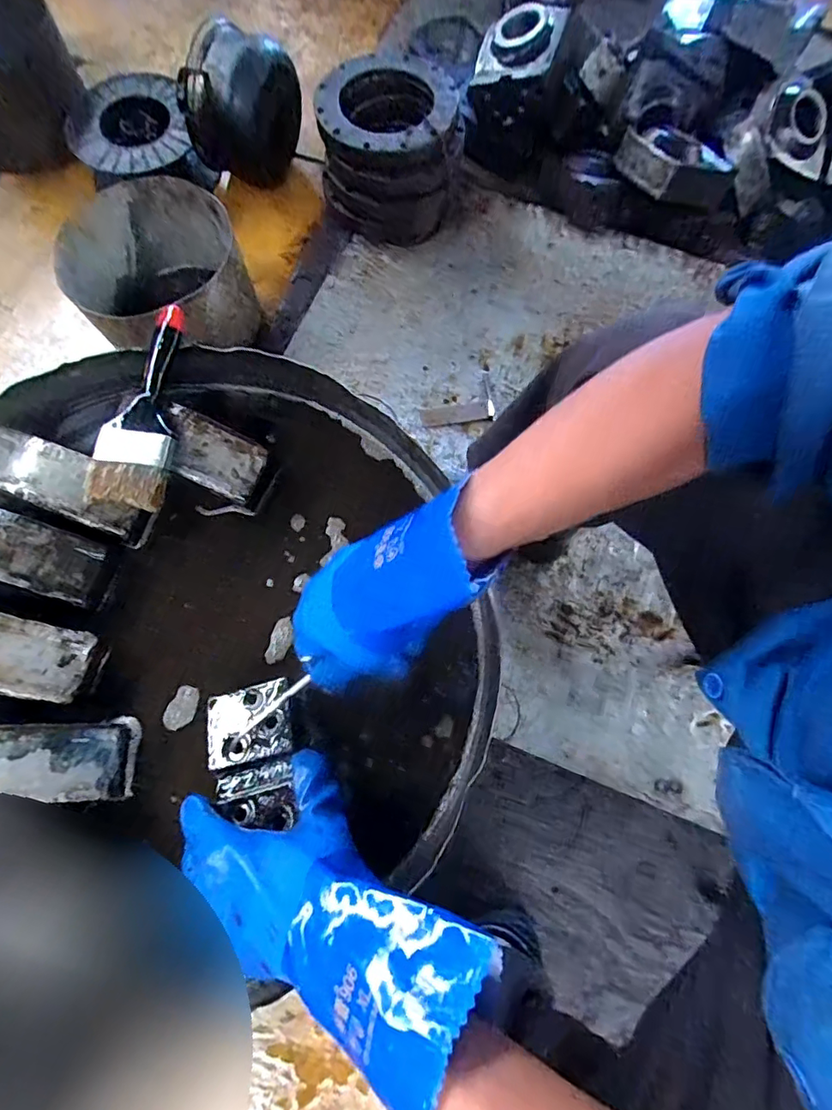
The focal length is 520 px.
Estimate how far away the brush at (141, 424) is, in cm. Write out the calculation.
Edges: (170, 304), (128, 507)
Physical size across the line of sight ≈ 19.4 cm
Size in the image = sqrt((170 - 128)^2 + (507 - 304)^2) = 207 px
Distance from the camera = focal length * physical size / size in the image = 520 * 19.4 / 207 = 48.7 cm
